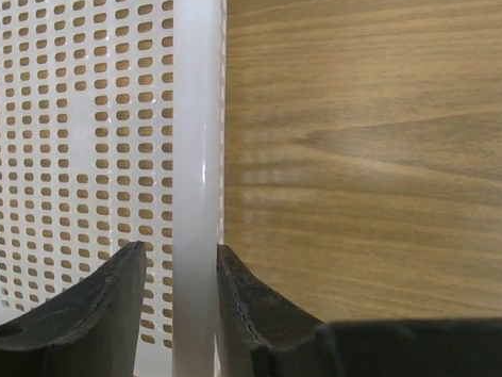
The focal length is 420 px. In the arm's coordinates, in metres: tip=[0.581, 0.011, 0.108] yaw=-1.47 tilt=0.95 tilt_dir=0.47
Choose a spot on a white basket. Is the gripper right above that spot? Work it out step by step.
White basket: pixel (18, 70)
Going straight down, the gripper lands at: (250, 230)
Offset right in the picture: about -0.135 m
Offset up in the picture: about 0.094 m
Picture right, in the arm's axes = (cos(yaw), sin(yaw)) = (cos(-1.47), sin(-1.47)) = (0.101, -0.995)
Picture up, in the arm's axes = (-sin(yaw), cos(yaw)) = (0.995, 0.101)
Move = offset right * picture right + offset up * picture up = -0.135 * (0.101, -0.995) + 0.094 * (0.995, 0.101) = (0.080, 0.144) m
New position = tip + move = (0.581, 0.011) + (0.080, 0.144) = (0.661, 0.155) m
Length of the move = sqrt(0.080^2 + 0.144^2) = 0.165 m
Lined up (within 0.02 m)? 0.165 >= 0.02, so no
